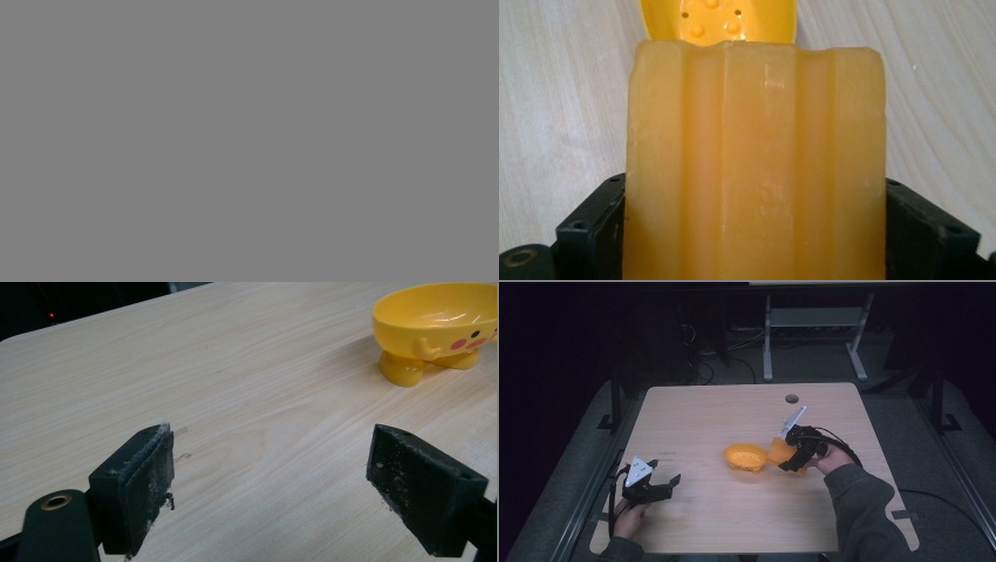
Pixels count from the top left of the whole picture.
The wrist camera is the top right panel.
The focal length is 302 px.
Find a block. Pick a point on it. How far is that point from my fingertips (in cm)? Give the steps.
Where the fingertips would meet: pixel (742, 183), depth ~ 11.2 cm
Block: pixel (757, 187), depth ~ 7.3 cm
Ahead = object depth - fingertip depth = 7.3 - 11.2 = -3.9 cm
Right of the fingertips ~ 0.0 cm
Down from the fingertips ~ -0.1 cm
Straight-line distance = sqrt(ahead**2 + right**2 + down**2) = sqrt((-3.9)**2 + 0.0**2 + (-0.1)**2) = 3.9 cm
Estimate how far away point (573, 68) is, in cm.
19.8
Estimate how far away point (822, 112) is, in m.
0.075
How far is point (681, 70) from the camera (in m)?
0.075
